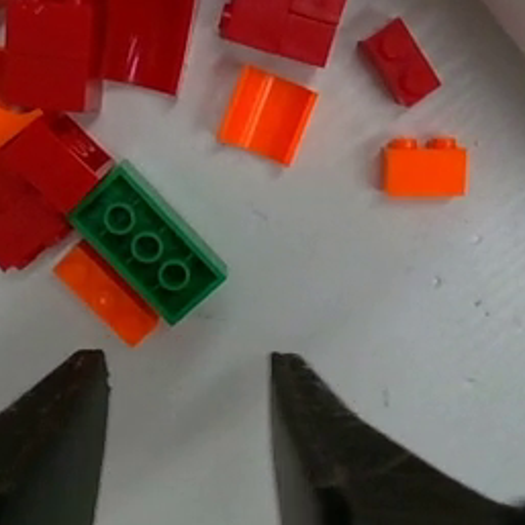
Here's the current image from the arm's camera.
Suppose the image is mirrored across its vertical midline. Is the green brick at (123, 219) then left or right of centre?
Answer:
right
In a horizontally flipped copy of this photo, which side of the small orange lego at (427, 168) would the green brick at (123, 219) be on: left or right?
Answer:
right
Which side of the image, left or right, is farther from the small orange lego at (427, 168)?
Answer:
left
